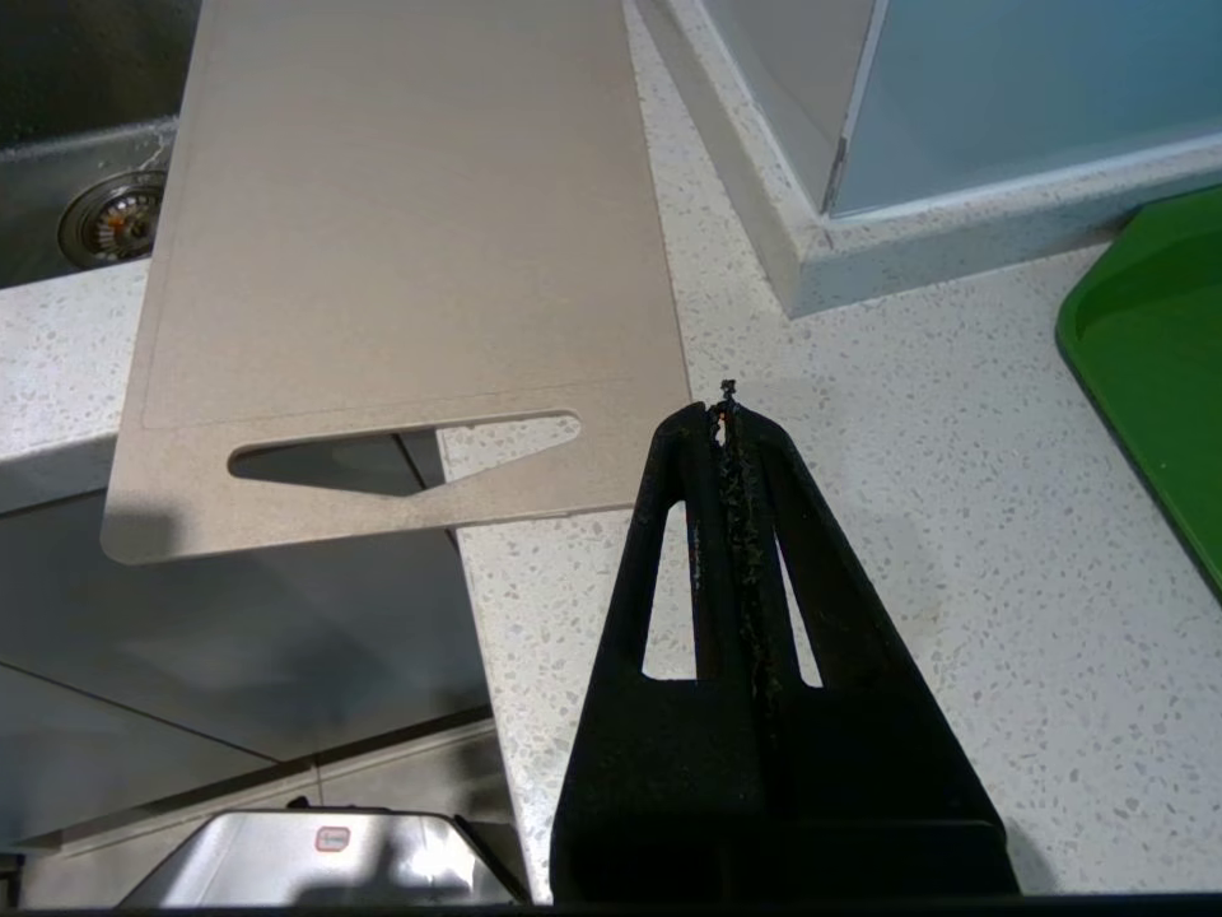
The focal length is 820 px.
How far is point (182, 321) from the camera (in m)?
0.375
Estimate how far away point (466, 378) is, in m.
0.357
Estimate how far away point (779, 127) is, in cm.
36.0
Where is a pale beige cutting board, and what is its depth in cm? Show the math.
Pixel: (414, 284)
Edge pixels: (149, 280), (668, 280)
Size in the image = 668 - 149 = 519 px
Real size ≈ 24.5 cm
Distance = focal length × real size / size in the image = 820 × 24.5 / 519 = 38.7 cm
